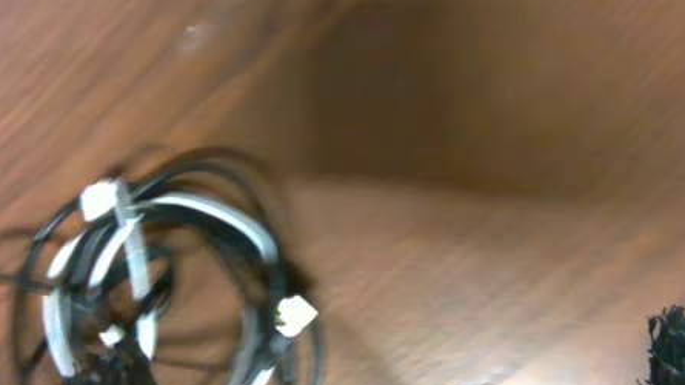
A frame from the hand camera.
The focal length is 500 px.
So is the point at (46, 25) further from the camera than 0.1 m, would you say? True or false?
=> True
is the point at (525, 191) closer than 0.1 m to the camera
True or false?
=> False
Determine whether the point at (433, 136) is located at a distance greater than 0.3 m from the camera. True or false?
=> False
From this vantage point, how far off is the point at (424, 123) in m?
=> 0.210 m
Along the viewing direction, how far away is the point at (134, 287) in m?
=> 0.243 m
